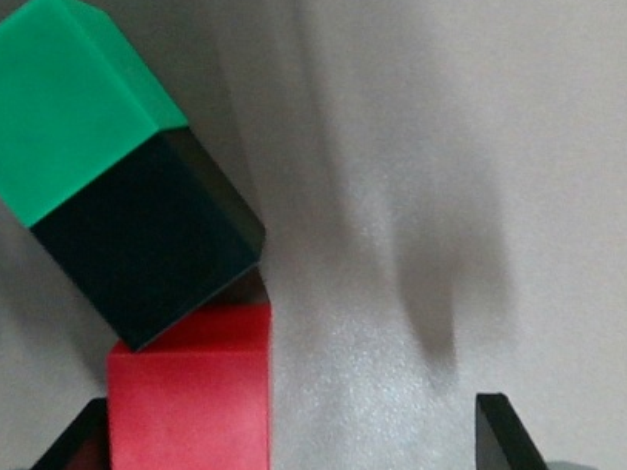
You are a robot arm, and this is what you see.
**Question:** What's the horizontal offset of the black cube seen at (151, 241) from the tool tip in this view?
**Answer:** Left by 2.8 cm.

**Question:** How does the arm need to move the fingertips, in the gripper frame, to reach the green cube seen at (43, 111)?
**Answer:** Left by 4.8 cm, then up by 8.0 cm, then back by 3.7 cm.

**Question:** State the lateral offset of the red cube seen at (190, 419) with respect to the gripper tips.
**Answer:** Left by 2.2 cm.

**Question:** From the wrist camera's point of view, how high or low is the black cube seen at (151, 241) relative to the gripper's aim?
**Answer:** Up by 5.4 cm.

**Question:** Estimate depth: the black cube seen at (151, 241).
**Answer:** Approx. 12.2 cm.

